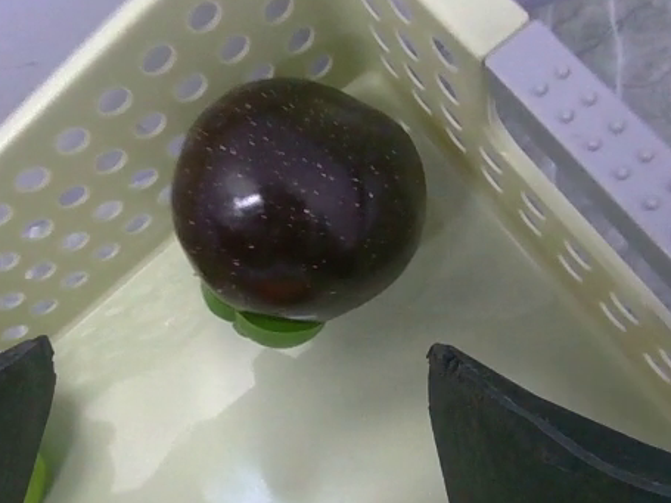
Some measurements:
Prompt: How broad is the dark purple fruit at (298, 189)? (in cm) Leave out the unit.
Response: 6.1

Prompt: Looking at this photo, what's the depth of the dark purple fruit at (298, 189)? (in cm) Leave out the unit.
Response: 14.4

